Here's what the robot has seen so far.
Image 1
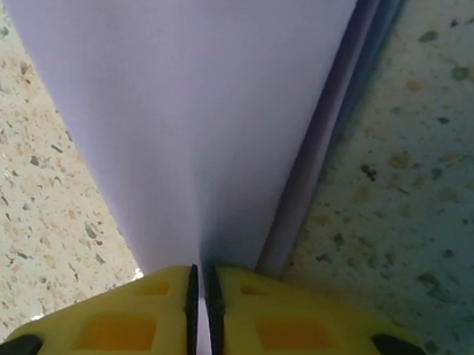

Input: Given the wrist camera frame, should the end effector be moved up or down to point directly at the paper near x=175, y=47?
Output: up
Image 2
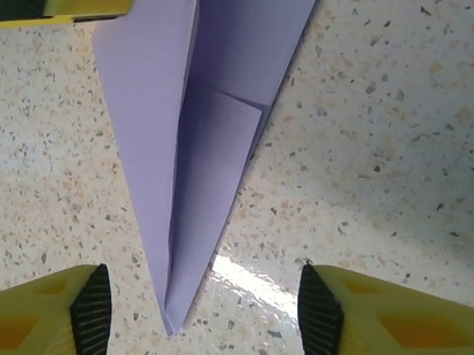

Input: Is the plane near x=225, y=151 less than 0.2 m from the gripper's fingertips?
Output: yes
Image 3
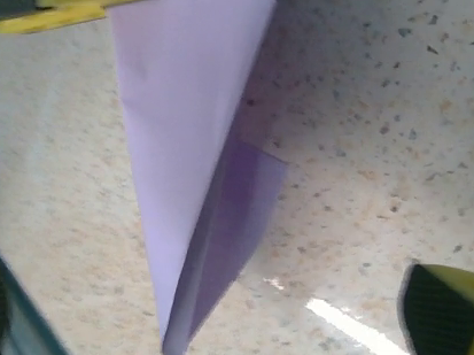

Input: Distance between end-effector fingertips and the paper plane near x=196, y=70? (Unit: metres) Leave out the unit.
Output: 0.064
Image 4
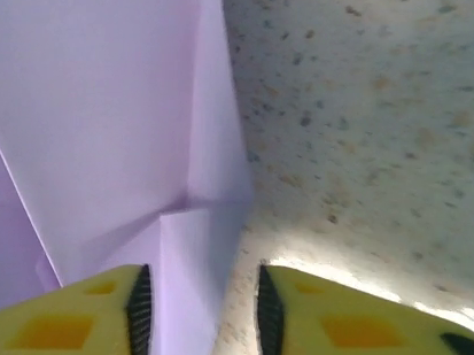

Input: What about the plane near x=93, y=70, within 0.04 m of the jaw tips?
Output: no
